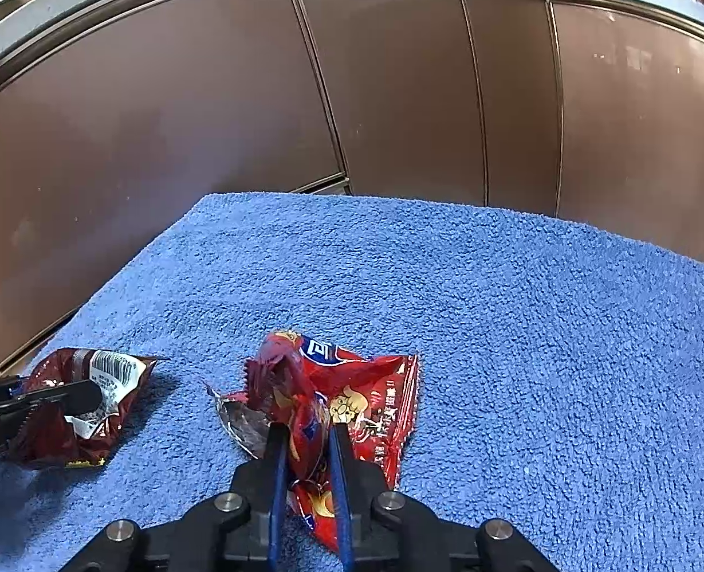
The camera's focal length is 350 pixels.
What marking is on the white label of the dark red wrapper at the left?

A black barcode

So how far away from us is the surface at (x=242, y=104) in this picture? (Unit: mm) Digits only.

364

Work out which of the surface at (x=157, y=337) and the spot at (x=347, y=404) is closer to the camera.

spot at (x=347, y=404)

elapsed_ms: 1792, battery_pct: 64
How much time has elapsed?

1792 ms

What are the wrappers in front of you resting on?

They are resting on a blue, towel-like cloth.

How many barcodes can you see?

You can see one barcode.

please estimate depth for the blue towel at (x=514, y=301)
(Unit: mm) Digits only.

175

